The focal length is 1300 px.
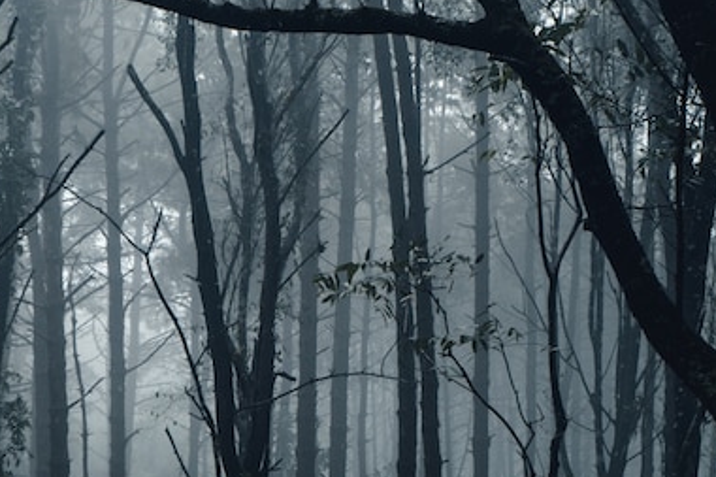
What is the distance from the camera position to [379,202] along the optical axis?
126ft

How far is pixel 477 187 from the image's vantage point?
87.9 feet

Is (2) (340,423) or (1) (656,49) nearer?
(1) (656,49)

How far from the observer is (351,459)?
6147 centimetres

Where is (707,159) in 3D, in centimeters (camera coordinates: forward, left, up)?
(845, -222, 50)

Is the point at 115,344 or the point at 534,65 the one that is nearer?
the point at 534,65

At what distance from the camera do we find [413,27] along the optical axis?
4999mm

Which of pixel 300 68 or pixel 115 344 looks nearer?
pixel 300 68

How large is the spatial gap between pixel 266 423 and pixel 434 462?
4846 millimetres

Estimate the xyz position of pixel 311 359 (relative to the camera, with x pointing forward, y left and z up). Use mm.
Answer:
(22691, 809, -2114)

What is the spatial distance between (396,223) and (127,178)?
22.1 meters

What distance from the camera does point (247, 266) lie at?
9.97 m

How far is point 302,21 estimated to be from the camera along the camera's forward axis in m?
5.06

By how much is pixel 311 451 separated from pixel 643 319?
1688 cm

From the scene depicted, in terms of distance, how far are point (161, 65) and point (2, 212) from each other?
4.59 meters

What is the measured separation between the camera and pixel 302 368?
21.2 metres

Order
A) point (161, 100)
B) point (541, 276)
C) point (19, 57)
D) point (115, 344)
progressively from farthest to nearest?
point (541, 276) > point (161, 100) > point (115, 344) > point (19, 57)

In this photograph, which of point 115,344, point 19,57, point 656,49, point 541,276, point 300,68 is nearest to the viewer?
point 656,49

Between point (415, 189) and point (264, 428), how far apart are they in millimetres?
5301

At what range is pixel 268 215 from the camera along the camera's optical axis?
9.06 meters

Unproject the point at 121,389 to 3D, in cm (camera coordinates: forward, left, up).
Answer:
(2600, 479, -305)

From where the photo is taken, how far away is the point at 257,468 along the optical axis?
843cm

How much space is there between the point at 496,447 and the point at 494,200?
1376 cm
